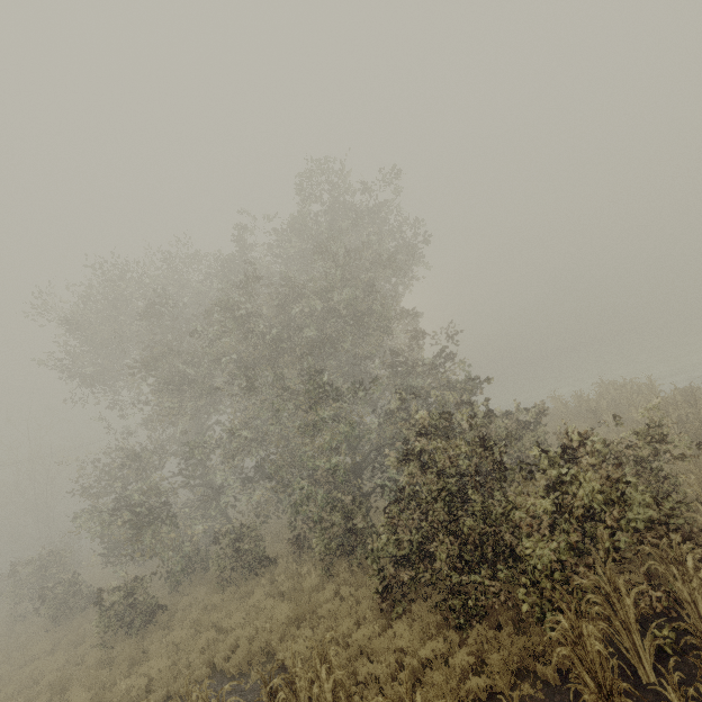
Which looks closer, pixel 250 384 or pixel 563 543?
pixel 563 543

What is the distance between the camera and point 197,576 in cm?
1679

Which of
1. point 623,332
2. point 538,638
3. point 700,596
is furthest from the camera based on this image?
point 623,332

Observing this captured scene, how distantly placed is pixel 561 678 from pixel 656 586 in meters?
3.08

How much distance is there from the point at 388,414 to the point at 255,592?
26.0ft

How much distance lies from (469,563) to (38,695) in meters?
14.7

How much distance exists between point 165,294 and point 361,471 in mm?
11342

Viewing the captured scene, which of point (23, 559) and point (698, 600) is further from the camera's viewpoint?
point (23, 559)

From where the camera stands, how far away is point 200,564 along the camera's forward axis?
57.2 feet

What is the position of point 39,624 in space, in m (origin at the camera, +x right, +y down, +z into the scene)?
(-15.97, 14.05, 18.37)

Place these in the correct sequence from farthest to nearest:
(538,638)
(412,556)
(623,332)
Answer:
(623,332)
(412,556)
(538,638)

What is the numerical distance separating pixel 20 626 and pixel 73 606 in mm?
4049

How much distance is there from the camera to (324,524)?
13182 millimetres

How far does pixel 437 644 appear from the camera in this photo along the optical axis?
24.3 feet

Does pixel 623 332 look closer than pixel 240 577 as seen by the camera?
No

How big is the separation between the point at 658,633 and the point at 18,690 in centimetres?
1940

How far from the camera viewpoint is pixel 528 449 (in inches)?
528

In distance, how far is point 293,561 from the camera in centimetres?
1402

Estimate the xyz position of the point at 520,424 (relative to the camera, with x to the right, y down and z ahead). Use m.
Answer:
(6.53, 2.84, 13.94)

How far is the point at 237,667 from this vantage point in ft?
31.0

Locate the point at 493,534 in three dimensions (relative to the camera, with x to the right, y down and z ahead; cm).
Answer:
(308, 398, 780)

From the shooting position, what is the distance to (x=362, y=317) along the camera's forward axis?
46.9 ft

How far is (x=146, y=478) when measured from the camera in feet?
57.7
